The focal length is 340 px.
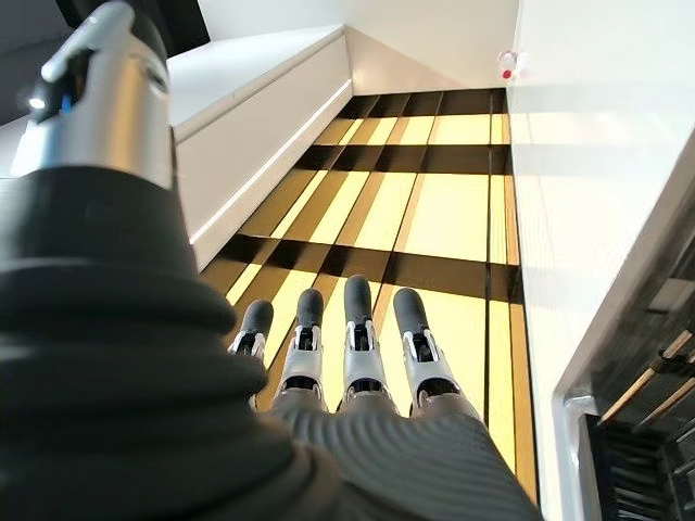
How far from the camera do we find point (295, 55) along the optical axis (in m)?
1.274

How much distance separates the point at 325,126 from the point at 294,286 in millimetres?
902

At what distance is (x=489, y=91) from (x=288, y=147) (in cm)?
102.1

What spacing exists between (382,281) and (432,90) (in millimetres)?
1227

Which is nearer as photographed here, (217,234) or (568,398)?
(568,398)

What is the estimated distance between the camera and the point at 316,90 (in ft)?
4.721

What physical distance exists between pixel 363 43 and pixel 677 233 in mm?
1687

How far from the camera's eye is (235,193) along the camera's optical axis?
1028mm

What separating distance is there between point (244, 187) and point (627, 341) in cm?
94.1

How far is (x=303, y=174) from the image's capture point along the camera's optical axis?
4.325ft

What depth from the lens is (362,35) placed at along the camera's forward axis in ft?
5.379

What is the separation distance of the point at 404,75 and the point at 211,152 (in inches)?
46.59

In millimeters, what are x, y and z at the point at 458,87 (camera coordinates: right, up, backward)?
(646, 717, -1639)

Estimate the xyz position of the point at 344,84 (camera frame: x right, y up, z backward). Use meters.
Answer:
(0.112, 0.766, -1.704)

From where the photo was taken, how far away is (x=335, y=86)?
1.597 meters

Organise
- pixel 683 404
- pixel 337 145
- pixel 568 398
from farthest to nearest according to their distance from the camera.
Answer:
pixel 337 145
pixel 568 398
pixel 683 404

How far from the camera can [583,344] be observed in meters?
0.376

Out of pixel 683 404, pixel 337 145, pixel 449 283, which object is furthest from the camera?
pixel 337 145

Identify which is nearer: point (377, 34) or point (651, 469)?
point (651, 469)

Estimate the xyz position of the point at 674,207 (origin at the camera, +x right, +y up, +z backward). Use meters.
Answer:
(0.245, 0.021, -0.240)

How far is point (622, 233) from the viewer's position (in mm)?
293

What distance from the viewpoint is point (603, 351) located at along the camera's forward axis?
369mm

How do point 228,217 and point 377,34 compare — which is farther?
point 377,34
